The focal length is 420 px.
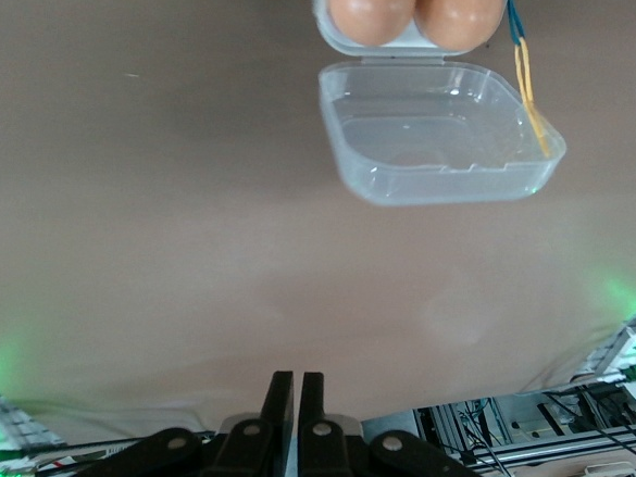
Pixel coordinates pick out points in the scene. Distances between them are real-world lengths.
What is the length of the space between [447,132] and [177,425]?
61.6 centimetres

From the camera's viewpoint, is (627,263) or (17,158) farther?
(627,263)

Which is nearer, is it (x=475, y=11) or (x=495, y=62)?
(x=475, y=11)

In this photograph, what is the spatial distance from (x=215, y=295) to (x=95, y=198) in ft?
0.511

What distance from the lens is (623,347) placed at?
0.674 metres

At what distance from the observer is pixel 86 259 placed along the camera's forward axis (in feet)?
1.196

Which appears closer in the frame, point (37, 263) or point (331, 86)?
point (331, 86)

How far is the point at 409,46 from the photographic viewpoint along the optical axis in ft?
0.786

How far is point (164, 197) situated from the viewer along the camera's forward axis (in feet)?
1.083

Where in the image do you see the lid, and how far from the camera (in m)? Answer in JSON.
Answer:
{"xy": [441, 136], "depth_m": 0.265}

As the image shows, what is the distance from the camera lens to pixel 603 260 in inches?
19.75

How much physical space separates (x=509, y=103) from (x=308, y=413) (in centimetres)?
22.0

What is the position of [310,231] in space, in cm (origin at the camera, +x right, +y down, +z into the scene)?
(-0.7, -0.6, 38.5)

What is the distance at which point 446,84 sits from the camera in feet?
0.903

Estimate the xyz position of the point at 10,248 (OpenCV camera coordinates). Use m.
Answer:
(-0.249, 0.008, 0.342)

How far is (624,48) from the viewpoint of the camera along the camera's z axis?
0.297m

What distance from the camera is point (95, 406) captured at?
0.573 m

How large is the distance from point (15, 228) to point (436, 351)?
0.525 m
